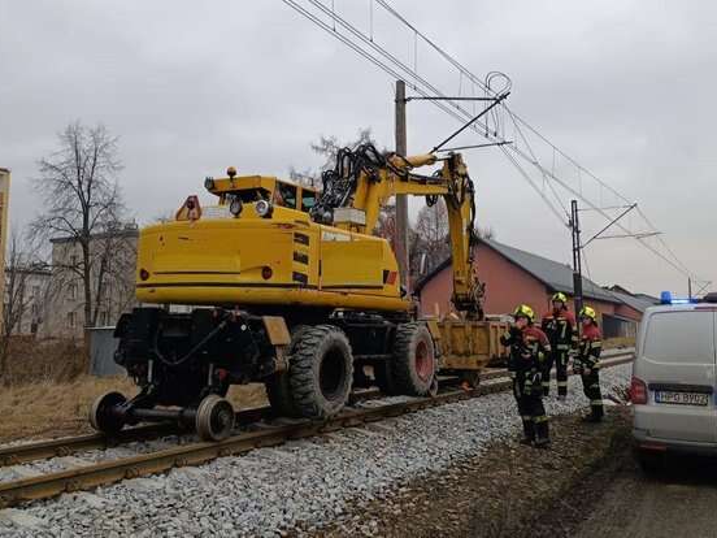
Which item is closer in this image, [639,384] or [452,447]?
[639,384]

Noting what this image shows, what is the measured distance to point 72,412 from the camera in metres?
10.2

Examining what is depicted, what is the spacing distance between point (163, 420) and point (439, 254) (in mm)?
49470

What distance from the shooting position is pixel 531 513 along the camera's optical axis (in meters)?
5.52

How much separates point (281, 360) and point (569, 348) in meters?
5.05

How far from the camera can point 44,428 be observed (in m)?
8.84

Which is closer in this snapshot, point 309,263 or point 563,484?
point 563,484

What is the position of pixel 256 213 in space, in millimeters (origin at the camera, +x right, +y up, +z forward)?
(-1212, 658, 8178)

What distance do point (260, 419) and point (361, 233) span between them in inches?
118

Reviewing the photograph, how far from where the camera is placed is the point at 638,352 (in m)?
6.82

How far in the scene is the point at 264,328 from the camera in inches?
301

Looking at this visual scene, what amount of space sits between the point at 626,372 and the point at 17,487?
697 inches

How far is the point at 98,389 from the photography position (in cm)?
1258

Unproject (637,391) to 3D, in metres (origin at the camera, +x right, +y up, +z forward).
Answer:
(2.71, -1.19, 6.61)

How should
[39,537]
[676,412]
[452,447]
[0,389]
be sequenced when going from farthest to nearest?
1. [0,389]
2. [452,447]
3. [676,412]
4. [39,537]

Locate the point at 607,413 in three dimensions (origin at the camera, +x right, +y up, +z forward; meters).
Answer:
(3.92, -2.28, 10.73)

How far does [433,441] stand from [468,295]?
5.57m

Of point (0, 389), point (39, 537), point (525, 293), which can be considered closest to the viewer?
point (39, 537)

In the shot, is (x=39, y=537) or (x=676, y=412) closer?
(x=39, y=537)

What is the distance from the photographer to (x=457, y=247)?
13.3 meters

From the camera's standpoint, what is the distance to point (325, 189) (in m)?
10.3

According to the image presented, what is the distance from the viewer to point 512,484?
640 centimetres

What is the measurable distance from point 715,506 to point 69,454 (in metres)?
6.07
